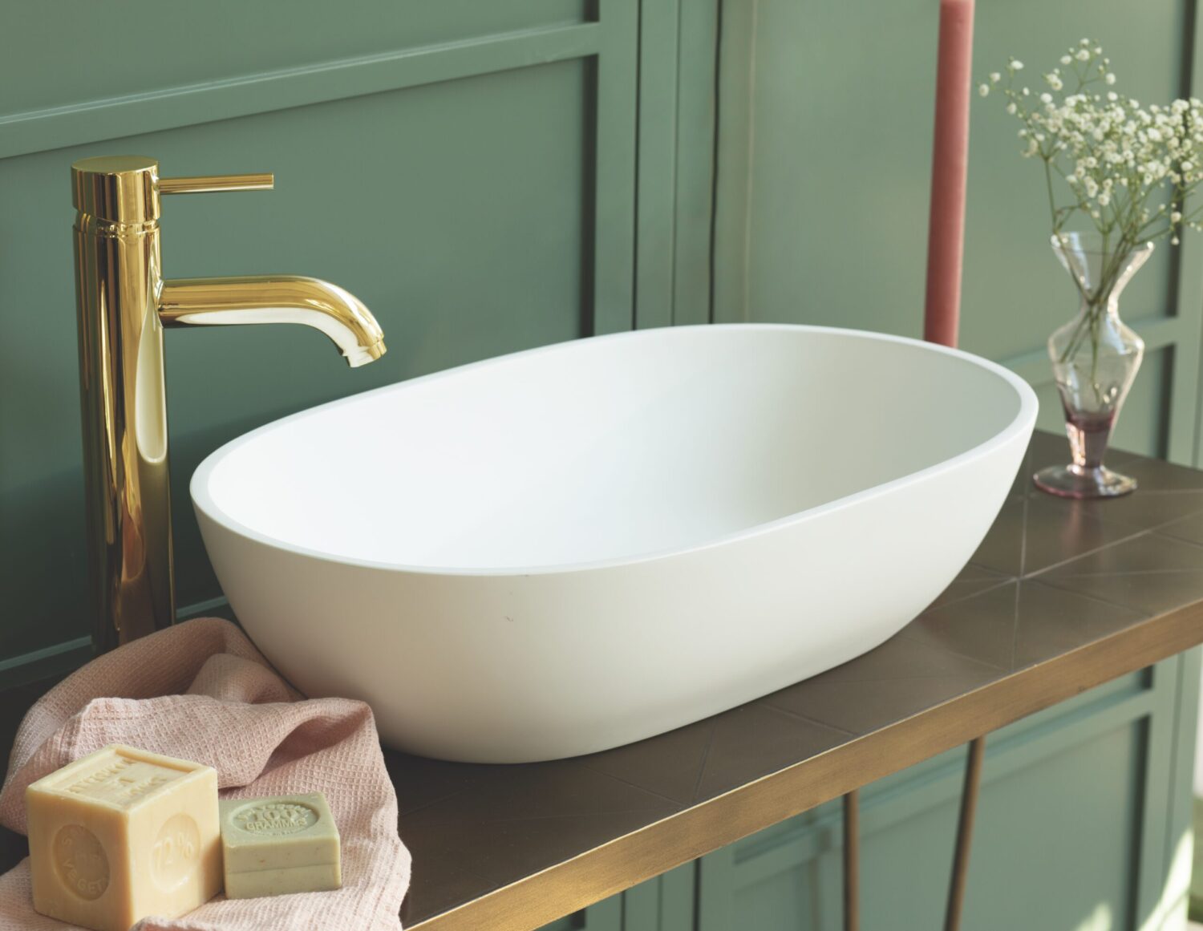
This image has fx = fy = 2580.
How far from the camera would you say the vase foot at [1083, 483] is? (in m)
1.826 m

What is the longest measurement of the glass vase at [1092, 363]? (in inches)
7.3 in

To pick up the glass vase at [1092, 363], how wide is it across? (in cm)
6.4 cm

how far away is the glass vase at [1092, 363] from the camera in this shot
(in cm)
183.6 cm

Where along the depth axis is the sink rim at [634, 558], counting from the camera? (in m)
1.332 m

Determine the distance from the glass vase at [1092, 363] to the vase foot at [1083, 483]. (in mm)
86 mm

